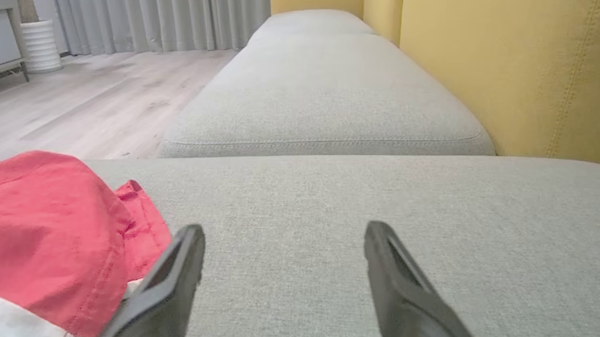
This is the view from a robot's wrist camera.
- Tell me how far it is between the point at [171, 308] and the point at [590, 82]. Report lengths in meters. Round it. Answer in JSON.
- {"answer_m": 0.61}
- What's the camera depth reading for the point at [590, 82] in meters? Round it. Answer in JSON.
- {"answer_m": 0.52}
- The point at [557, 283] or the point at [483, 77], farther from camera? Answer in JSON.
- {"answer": "point at [483, 77]"}
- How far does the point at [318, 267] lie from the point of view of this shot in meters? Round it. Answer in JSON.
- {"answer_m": 0.26}
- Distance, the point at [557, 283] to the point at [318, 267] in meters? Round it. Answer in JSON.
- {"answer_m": 0.15}
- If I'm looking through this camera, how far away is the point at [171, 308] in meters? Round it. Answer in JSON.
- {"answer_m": 0.08}
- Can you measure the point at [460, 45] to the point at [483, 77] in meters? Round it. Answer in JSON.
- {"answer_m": 0.17}
